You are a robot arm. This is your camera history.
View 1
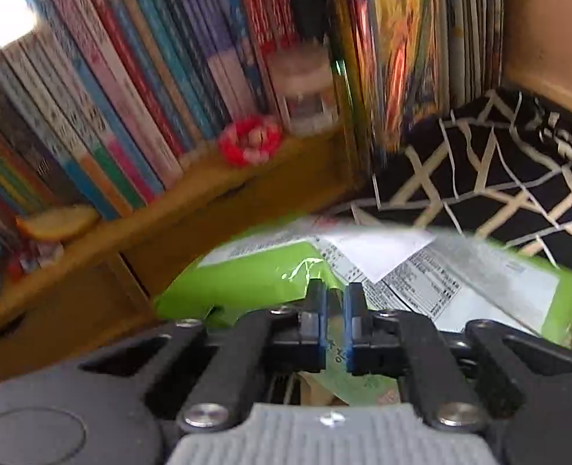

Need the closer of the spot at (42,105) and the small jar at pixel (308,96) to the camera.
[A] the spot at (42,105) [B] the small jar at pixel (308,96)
[A] the spot at (42,105)

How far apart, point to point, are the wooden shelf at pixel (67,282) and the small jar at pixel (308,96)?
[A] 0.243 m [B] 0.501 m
[A] 0.243 m

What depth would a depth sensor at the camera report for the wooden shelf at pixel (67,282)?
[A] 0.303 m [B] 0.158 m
[A] 0.303 m

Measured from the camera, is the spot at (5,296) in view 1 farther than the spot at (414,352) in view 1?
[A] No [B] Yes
[B] Yes

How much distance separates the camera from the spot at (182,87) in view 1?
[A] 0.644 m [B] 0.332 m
[B] 0.332 m

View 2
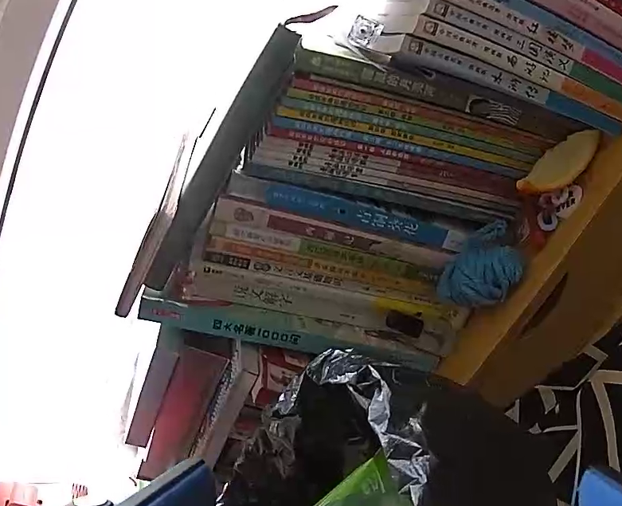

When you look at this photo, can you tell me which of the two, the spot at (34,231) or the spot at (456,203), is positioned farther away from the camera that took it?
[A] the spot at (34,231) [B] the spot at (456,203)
[A] the spot at (34,231)

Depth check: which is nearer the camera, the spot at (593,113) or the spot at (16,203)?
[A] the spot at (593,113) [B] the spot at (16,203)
[A] the spot at (593,113)

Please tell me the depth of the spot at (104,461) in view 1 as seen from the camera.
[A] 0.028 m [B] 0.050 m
[B] 0.050 m

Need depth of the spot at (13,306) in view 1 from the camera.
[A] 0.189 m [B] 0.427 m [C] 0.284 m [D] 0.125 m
[C] 0.284 m

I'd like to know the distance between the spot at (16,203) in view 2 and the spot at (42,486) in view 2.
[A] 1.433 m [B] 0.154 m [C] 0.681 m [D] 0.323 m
[D] 0.323 m

